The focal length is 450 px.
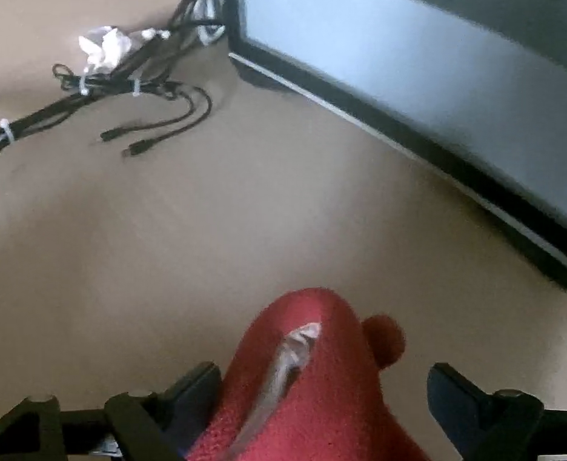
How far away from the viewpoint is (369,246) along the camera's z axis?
25.9cm

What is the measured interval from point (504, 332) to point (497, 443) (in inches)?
6.58

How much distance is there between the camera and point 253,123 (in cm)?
34.1

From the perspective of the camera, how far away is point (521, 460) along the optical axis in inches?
2.52

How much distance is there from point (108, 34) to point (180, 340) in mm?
271

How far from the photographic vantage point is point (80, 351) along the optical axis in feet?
0.711

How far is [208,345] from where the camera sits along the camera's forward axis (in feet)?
0.720

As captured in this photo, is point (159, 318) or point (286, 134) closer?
point (159, 318)

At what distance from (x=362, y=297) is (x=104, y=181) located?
0.642 feet

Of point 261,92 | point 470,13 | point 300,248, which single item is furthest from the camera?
point 261,92

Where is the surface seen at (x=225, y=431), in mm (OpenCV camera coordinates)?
(-17, 56, 118)

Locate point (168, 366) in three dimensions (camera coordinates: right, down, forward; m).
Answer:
(-0.058, 0.066, 0.212)

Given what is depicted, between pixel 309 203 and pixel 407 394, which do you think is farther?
pixel 309 203

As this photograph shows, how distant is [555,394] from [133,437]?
207mm

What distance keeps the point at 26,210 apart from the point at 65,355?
12.8cm

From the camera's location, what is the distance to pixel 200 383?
11.9 centimetres

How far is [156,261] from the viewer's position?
0.256 meters

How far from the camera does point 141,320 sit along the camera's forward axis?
23.0 centimetres

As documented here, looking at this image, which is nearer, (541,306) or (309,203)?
(541,306)

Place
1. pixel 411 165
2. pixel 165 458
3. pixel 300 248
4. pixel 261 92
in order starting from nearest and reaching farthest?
1. pixel 165 458
2. pixel 300 248
3. pixel 411 165
4. pixel 261 92

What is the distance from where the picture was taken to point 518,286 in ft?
0.772

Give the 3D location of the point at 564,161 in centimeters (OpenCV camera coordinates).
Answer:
(14.1, -3.7, 19.5)

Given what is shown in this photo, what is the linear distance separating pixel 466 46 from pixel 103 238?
23.7 centimetres
